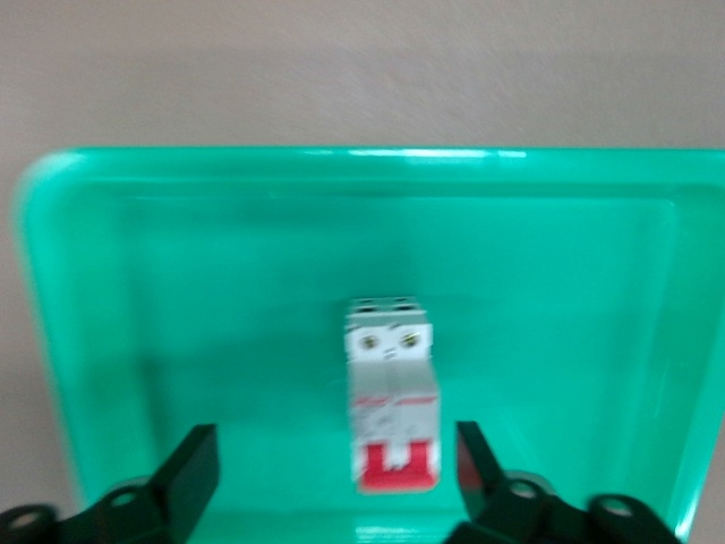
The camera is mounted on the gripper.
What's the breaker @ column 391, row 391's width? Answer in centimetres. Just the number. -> 3.6
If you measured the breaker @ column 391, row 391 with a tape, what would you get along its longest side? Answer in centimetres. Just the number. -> 8.8
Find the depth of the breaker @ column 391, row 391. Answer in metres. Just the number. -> 0.176
